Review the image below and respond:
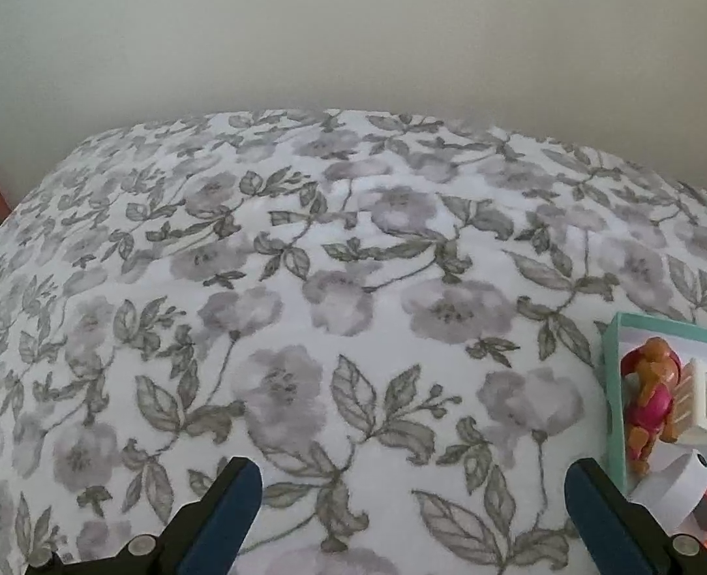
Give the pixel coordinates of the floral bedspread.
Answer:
(281,328)

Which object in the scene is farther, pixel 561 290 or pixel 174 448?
pixel 561 290

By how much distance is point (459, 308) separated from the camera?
0.872ft

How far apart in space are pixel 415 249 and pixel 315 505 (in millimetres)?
196

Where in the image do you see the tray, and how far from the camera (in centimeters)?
[611,413], 19.2 centimeters

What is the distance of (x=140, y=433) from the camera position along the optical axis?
9.13 inches

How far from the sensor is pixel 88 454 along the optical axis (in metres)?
0.225

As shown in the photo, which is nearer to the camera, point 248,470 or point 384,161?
point 248,470

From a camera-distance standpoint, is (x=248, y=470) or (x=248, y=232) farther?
(x=248, y=232)

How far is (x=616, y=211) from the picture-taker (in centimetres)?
32.0

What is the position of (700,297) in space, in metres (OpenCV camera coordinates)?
(0.289, -0.005, 0.246)

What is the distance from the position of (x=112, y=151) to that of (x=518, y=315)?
0.657 m

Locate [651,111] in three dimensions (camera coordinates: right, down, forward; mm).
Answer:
(346, -236, 356)

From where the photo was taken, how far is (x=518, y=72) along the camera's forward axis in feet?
1.323

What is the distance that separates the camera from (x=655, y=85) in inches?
13.13

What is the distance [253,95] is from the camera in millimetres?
543

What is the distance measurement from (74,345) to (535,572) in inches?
15.18

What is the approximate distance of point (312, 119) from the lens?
1.580ft

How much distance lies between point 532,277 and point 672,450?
158 mm
